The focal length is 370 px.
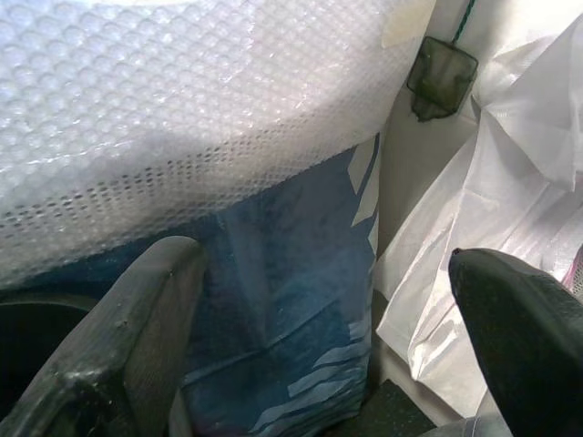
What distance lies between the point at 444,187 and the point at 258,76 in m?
0.361

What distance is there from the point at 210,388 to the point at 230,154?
274 millimetres

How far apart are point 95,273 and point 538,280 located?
27.8 cm

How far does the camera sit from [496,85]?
1.372 feet

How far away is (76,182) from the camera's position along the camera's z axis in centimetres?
21.2

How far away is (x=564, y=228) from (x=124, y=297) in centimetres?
44.2

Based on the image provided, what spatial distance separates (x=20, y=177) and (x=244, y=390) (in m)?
0.349

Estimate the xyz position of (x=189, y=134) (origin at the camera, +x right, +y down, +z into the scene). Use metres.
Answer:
(-0.067, -0.053, 0.235)

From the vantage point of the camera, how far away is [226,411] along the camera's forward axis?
1.451 feet

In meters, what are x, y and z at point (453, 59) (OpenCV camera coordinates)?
(0.194, -0.194, 0.451)

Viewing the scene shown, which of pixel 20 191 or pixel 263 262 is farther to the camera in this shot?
pixel 263 262

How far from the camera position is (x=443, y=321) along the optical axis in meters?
0.503

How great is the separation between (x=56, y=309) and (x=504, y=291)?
27.0 cm

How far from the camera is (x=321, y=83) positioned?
0.286 m

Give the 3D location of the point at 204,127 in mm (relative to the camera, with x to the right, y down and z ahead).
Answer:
(-58, -59, 238)

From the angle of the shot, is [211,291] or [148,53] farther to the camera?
[211,291]

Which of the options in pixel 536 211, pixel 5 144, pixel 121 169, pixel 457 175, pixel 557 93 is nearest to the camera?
pixel 5 144

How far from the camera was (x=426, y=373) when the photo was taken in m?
0.538

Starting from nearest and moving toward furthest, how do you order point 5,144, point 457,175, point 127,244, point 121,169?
point 5,144, point 121,169, point 127,244, point 457,175

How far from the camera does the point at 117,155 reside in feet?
0.705

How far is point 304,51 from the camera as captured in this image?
10.05 inches

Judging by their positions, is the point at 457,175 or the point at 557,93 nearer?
the point at 557,93

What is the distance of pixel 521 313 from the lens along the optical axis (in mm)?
70
